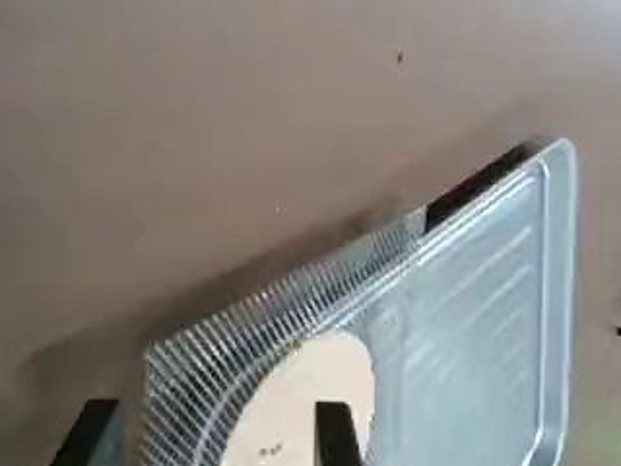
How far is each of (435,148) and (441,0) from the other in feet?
0.18

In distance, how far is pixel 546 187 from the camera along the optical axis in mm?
373

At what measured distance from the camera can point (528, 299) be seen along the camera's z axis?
15.13 inches

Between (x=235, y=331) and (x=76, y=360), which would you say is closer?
(x=76, y=360)

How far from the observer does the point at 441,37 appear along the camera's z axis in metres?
0.28

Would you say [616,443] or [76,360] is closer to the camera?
[76,360]

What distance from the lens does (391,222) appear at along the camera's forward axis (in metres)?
0.27

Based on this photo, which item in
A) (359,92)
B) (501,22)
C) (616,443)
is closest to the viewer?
(359,92)

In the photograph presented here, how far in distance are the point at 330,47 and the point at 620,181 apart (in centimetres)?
31.0

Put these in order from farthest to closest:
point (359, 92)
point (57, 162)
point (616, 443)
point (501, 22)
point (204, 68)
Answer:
point (616, 443), point (501, 22), point (359, 92), point (204, 68), point (57, 162)

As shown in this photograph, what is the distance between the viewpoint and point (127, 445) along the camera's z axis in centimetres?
19.4

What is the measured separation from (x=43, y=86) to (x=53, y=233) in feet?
0.11

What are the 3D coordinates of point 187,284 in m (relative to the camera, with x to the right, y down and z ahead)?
(-0.033, 0.014, 0.199)

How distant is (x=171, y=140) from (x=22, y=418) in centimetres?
7.3

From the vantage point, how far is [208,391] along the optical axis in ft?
0.66

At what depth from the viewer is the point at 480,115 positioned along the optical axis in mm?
312

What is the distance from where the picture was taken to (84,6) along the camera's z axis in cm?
15.8

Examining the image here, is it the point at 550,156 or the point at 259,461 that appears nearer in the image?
the point at 259,461

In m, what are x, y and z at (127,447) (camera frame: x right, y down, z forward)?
(-0.047, 0.055, 0.194)

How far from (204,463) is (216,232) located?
0.06m

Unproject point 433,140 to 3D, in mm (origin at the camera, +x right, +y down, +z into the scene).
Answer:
(46, -35, 286)

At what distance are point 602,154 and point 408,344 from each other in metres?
0.22

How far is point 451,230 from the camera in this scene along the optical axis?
11.86 inches
